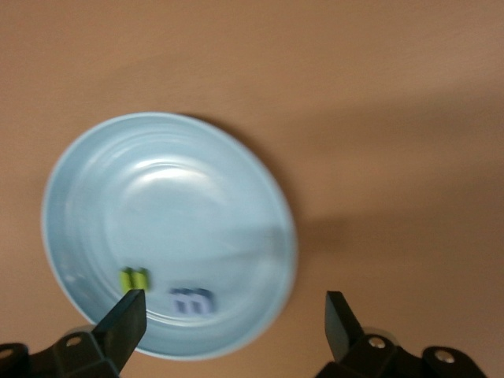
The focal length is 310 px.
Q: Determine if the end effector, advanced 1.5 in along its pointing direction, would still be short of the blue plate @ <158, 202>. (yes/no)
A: Yes
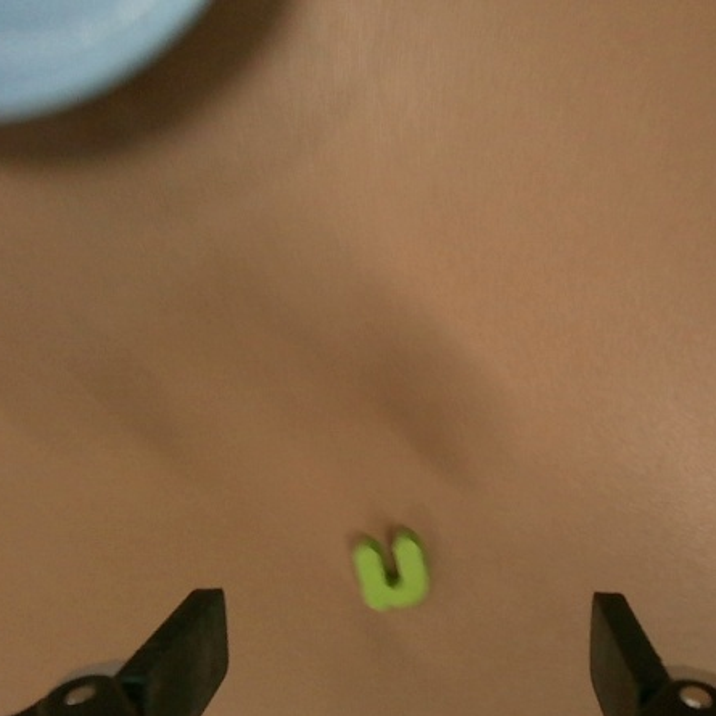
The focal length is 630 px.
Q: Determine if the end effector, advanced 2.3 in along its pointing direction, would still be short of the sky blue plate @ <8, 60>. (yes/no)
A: No
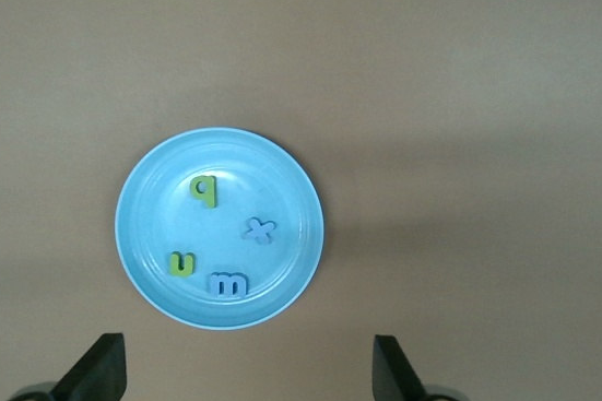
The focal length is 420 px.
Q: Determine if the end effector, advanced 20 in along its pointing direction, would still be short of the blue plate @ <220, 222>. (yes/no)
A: No
